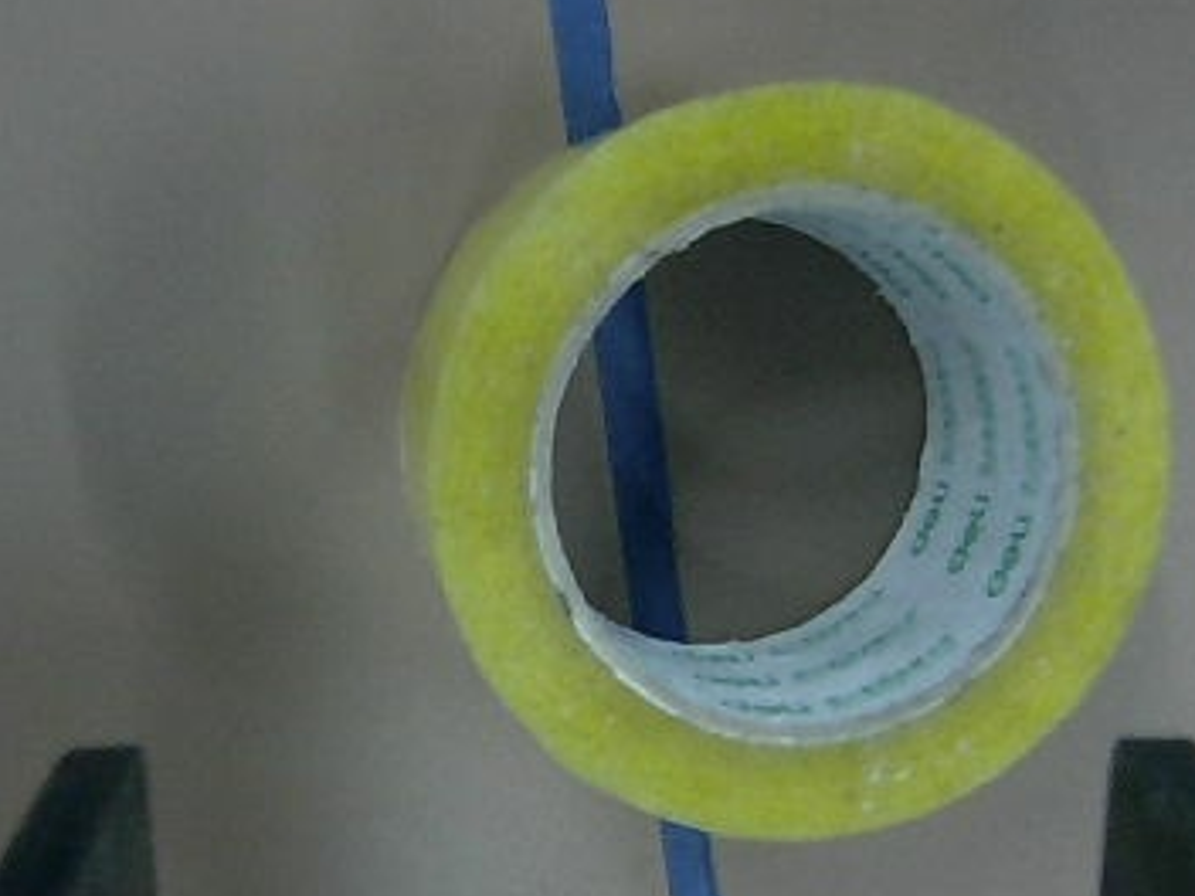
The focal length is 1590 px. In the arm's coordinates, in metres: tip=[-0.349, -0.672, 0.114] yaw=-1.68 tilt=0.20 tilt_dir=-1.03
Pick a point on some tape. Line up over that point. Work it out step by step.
Tape: at (847, 721)
Spot straight below the gripper: (530, 638)
Gap right in the image: about 0.047 m
Gap up in the image: about -0.016 m
Image right, in the arm's axes = (cos(yaw), sin(yaw)) = (cos(-1.68), sin(-1.68)) = (-0.109, -0.994)
Image up, in the arm's axes = (-sin(yaw), cos(yaw)) = (0.994, -0.109)
Move = gap right * image right + gap up * image up = 0.047 * (-0.109, -0.994) + (-0.016) * (0.994, -0.109) = (-0.021, -0.045) m
New position = tip + move = (-0.349, -0.672) + (-0.021, -0.045) = (-0.370, -0.717) m
Length of the move = sqrt((-0.021)^2 + (-0.045)^2) = 0.050 m
Lined up to begin with (within 0.02 m)? 0.050 >= 0.02, so no
